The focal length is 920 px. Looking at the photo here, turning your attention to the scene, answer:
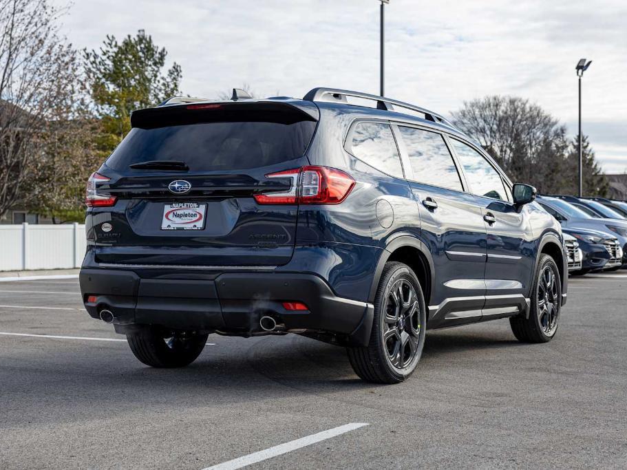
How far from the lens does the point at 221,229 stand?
5.92 m

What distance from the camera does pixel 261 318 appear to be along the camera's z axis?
581cm

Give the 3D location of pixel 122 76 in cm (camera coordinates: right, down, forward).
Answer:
(-1093, -908, 5263)

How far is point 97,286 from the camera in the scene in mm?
6314

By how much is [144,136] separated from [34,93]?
26.5 metres

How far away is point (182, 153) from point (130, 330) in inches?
55.9

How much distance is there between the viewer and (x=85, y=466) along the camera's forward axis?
4261mm

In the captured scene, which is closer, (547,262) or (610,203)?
(547,262)

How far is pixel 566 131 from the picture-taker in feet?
256

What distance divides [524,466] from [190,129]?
3.32m

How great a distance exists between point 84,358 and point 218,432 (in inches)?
126

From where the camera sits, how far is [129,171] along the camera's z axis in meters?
6.35

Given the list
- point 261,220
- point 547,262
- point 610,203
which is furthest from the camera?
point 610,203

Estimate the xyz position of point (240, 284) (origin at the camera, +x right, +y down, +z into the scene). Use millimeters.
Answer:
(-459, 312, 5800)

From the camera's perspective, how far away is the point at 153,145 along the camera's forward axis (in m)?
6.44

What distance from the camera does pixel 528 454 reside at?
4.49m

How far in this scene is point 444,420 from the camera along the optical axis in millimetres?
5253

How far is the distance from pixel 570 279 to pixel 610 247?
1055mm

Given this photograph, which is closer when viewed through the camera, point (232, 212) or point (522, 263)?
point (232, 212)

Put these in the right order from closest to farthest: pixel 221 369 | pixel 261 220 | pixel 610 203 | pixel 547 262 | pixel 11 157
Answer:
1. pixel 261 220
2. pixel 221 369
3. pixel 547 262
4. pixel 610 203
5. pixel 11 157

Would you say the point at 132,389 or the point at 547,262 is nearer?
the point at 132,389

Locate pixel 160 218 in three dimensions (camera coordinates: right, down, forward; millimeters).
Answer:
(-1019, -110, 6147)

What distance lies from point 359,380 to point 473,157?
249cm
